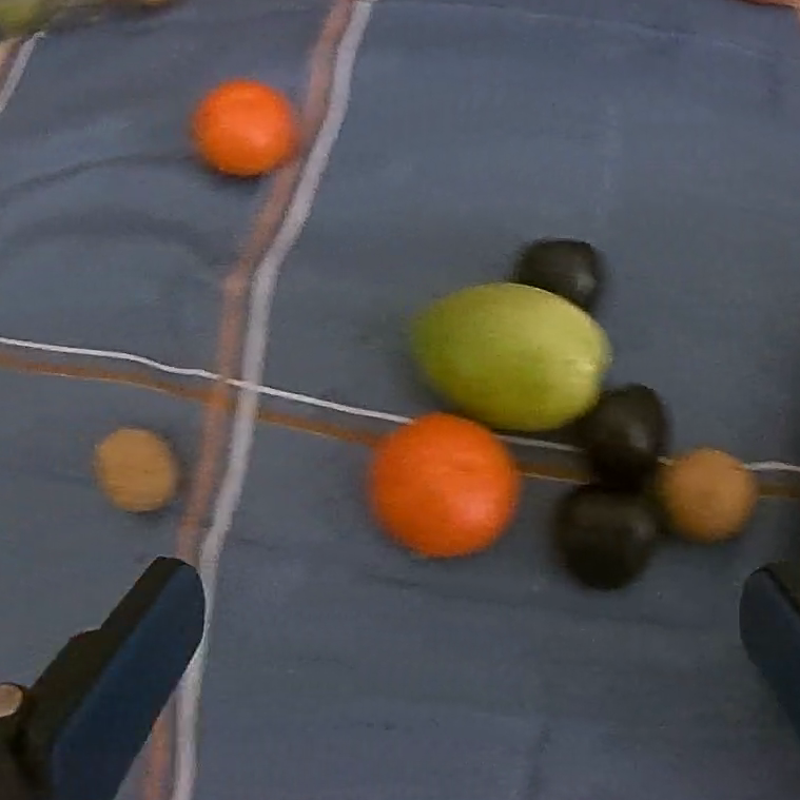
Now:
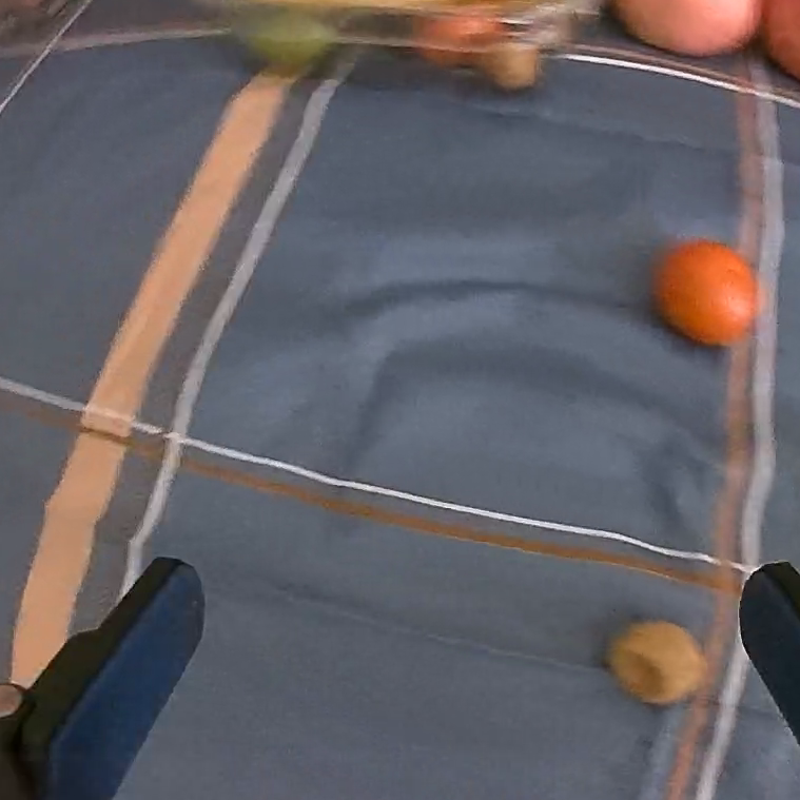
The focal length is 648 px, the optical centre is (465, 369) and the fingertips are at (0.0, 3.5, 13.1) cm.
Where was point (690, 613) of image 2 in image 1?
[181, 427]
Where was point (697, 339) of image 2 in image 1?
[231, 173]
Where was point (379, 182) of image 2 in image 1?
[44, 103]
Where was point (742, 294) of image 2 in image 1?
[261, 122]
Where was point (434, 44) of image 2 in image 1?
out of view
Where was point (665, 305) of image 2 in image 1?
[195, 147]
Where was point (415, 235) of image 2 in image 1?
[53, 137]
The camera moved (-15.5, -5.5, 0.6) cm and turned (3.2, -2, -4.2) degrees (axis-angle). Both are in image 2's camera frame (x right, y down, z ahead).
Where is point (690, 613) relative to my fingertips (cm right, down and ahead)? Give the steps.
In image 1: (181, 427)
Lens distortion: too large to triangulate
Depth by eye ≈ 18.6 cm
Right of the camera ≈ 7.1 cm
Down from the camera ≈ 7.7 cm
Offset = (right, down, depth) − fingertips = (7.1, 7.7, 18.6) − (0.0, 3.5, 13.1) = (7.1, 4.2, 5.5) cm
Is that point where the fingertips would close? no
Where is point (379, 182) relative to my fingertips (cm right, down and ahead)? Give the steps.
In image 1: (44, 103)
Lens distortion: too large to triangulate
Depth by eye ≈ 25.9 cm
Right of the camera ≈ -3.5 cm
Down from the camera ≈ -7.7 cm
Offset = (right, down, depth) − fingertips = (-3.5, -7.7, 25.9) − (0.0, 3.5, 13.1) = (-3.5, -11.2, 12.8) cm
Is that point where the fingertips would close? no
